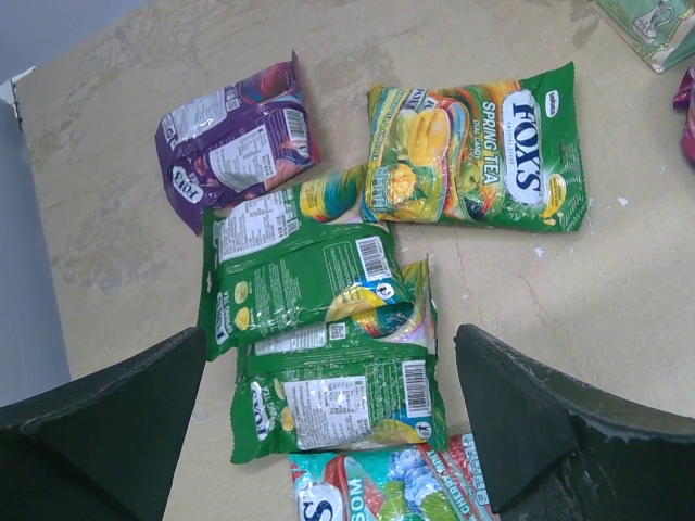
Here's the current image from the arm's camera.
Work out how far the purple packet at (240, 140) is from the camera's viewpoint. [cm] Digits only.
37.0

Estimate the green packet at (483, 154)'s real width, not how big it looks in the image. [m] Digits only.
0.156

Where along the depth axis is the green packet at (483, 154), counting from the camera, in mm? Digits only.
313

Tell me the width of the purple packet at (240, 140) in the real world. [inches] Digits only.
5.8

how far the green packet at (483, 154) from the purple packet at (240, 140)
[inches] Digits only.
8.1

